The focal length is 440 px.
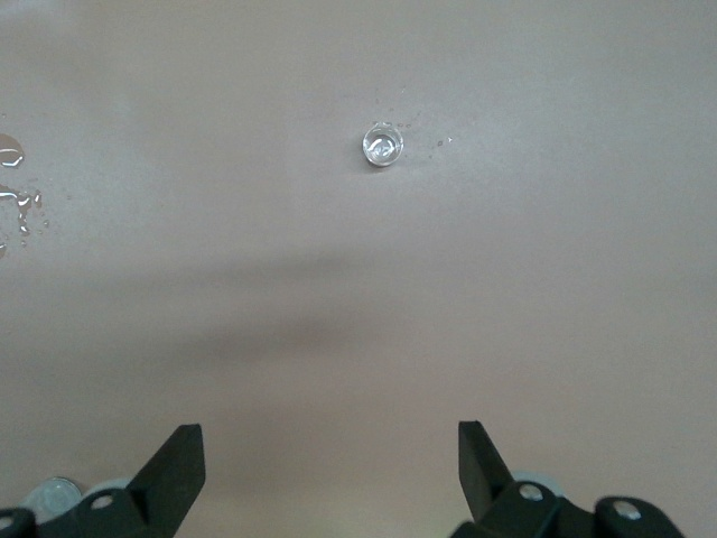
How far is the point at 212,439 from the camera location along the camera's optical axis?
65.2 cm

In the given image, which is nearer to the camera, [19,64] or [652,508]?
[652,508]

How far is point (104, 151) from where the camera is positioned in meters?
0.585

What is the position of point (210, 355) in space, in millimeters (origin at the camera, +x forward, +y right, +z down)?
(630, -220, 124)

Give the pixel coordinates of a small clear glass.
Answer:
(384, 147)

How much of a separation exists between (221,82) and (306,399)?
0.453m

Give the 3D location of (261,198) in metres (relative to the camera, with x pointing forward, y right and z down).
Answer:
(0.589, -0.135, -0.098)

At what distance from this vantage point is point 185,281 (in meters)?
0.612

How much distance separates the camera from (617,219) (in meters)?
0.575

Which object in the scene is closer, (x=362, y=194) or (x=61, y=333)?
(x=362, y=194)

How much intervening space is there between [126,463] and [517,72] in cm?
79.7

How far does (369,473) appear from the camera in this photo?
25.65 inches

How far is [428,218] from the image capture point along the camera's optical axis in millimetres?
585

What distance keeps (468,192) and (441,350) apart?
222 millimetres

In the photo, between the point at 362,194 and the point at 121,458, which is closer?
the point at 362,194

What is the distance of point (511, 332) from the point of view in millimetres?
606

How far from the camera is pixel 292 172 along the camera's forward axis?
0.581 meters

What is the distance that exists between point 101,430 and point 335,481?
366 mm
